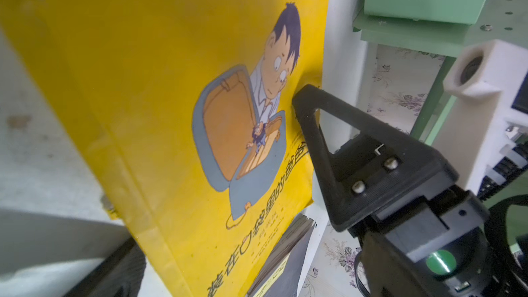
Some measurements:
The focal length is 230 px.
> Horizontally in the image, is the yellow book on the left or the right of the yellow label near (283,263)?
left
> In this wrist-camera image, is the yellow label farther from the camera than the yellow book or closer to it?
farther
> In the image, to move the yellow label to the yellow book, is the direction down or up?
up
